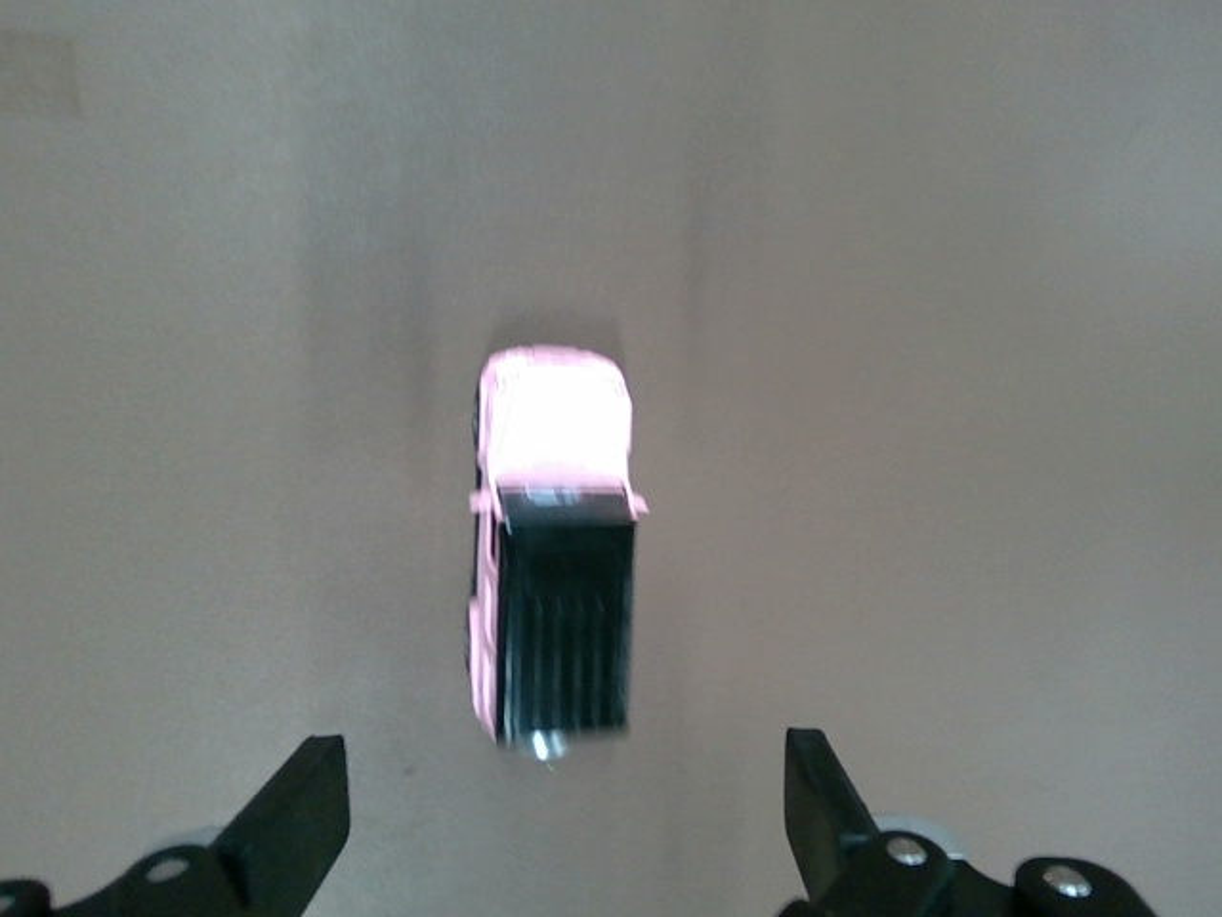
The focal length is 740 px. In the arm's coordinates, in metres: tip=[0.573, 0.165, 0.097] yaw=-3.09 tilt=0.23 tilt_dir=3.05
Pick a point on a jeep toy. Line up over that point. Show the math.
Jeep toy: pixel (550, 574)
Going straight down, the gripper lands at: (543, 669)
Error right in the picture ≈ 0.002 m
Error up in the picture ≈ 0.027 m
Picture right, in the arm's axes = (cos(yaw), sin(yaw)) = (cos(-3.09), sin(-3.09)) = (-0.999, -0.052)
Picture up, in the arm's axes = (-sin(yaw), cos(yaw)) = (0.052, -0.999)
Move = error right × picture right + error up × picture up = 0.002 × (-0.999, -0.052) + 0.027 × (0.052, -0.999) = (-0.001, -0.027) m
New position = tip + move = (0.573, 0.165) + (-0.001, -0.027) = (0.572, 0.138) m
Distance to move = √((-0.001)² + (-0.027)²) = 0.027 m
Lined up already (within 0.02 m)? 0.027 ≥ 0.02, so no
